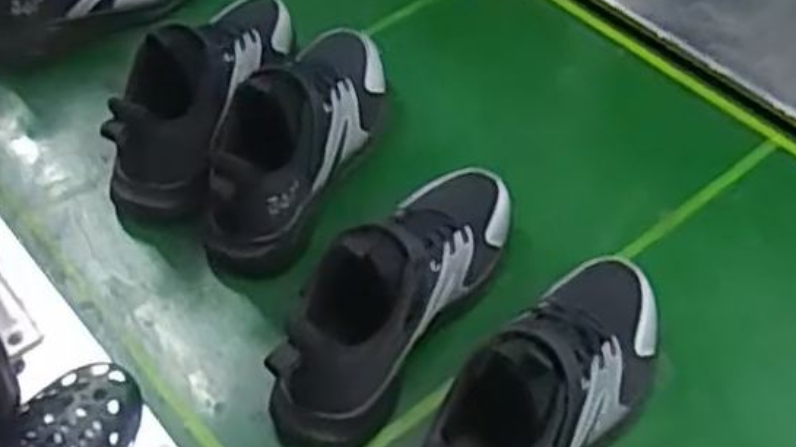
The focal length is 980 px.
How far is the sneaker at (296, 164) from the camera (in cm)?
79.7
